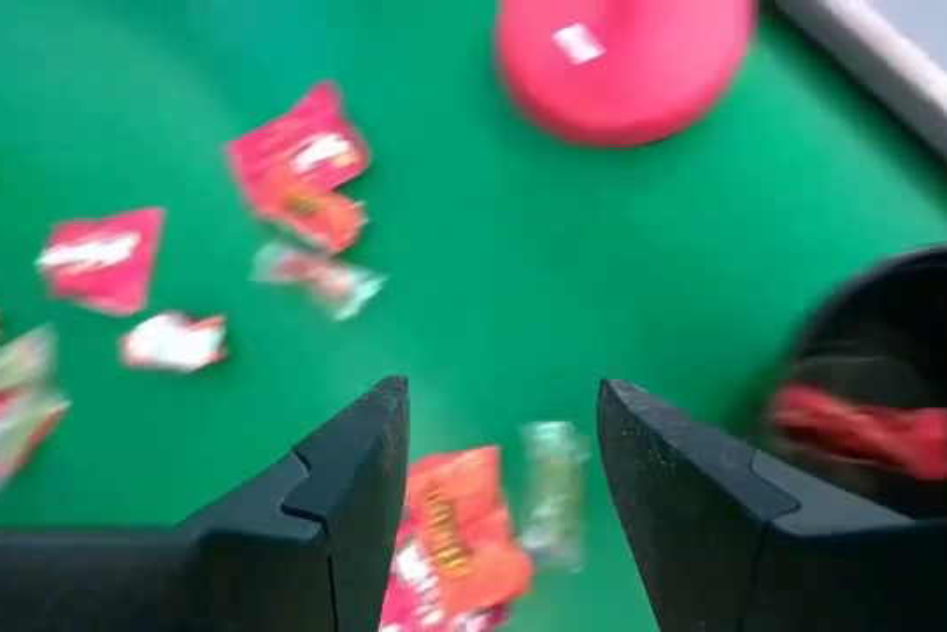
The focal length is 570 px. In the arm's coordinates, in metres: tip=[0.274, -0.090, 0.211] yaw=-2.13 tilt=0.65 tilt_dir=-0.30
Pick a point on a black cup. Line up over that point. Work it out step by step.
Black cup: at (912, 380)
Spot straight below the gripper: (558, 449)
Error right in the image ≈ 0.175 m
Error up in the image ≈ 0.032 m
Image right, in the arm's axes = (cos(yaw), sin(yaw)) = (cos(-2.13), sin(-2.13)) = (-0.531, -0.848)
Image up, in the arm's axes = (-sin(yaw), cos(yaw)) = (0.848, -0.531)
Move = error right × image right + error up × image up = 0.175 × (-0.531, -0.848) + 0.032 × (0.848, -0.531) = (-0.066, -0.165) m
New position = tip + move = (0.274, -0.090) + (-0.066, -0.165) = (0.208, -0.255) m
Length of the move = √((-0.066)² + (-0.165)²) = 0.178 m
Lined up before the move (within 0.02 m)? 0.178 ≥ 0.02, so no
